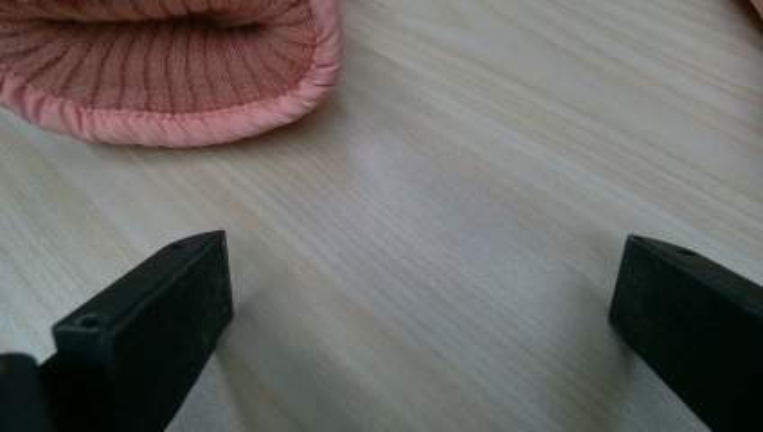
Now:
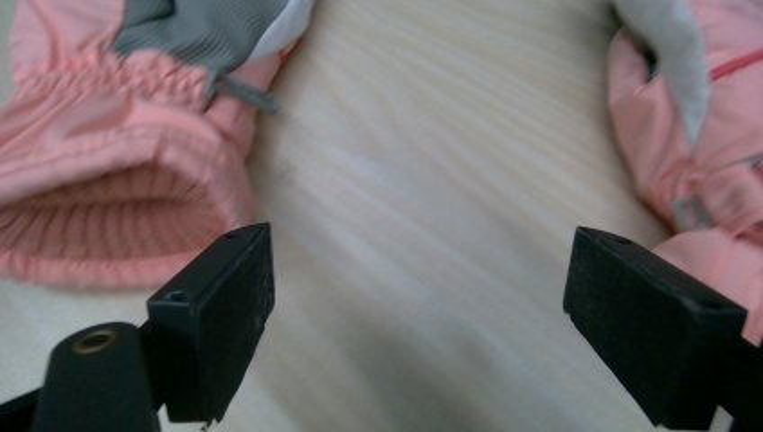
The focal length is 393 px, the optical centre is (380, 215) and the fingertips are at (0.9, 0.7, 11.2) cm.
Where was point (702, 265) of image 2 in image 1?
out of view
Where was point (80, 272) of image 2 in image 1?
[139, 128]
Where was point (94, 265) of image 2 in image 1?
[154, 119]
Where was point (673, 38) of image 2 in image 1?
out of view
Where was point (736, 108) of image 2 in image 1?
out of view
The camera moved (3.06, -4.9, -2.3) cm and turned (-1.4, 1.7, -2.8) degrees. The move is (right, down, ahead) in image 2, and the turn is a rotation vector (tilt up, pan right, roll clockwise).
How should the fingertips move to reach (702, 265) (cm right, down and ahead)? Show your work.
Match in image 1: out of view, so can't triangulate
Depth ≈ 12.8 cm
Right of the camera = (x - centre x) · depth / focal length = (702 - 380) · 12.8 / 393 = 10.5 cm
Down from the camera = (y - centre y) · depth / focal length = (265 - 215) · 12.8 / 393 = 1.6 cm
Offset = (right, down, depth) - fingertips = (10.5, 1.6, 12.8) - (0.9, 0.7, 11.2) = (9.6, 0.9, 1.6) cm
Between the fingers? no
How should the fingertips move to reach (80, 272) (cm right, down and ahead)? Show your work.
Match in image 1: (139, 128)
Lens distortion: small
Without the rotation = (139, 128) rotated by (1.4, -1.7, 2.8) degrees = (126, 104)
Parallax in y = 104 - 272 = -168 px
Pixels from centre = 104 - 215 = -111 px
Depth = (focal length · move down - pixels from centre · move ahead) / parallax = (393 · (-4.9) - (-111) · (-2.3)) / (-168) = (-1925.7 - 255.3) / (-168) = -2181 / (-168) = 13.0 cm
Right of the camera ≈ -10.1 cm
Down from the camera ≈ 1.9 cm
Offset = (right, down, depth) - fingertips = (-10.1, 1.9, 13.0) - (0.9, 0.7, 11.2) = (-11.0, 1.2, 1.8) cm
Between the fingers? no
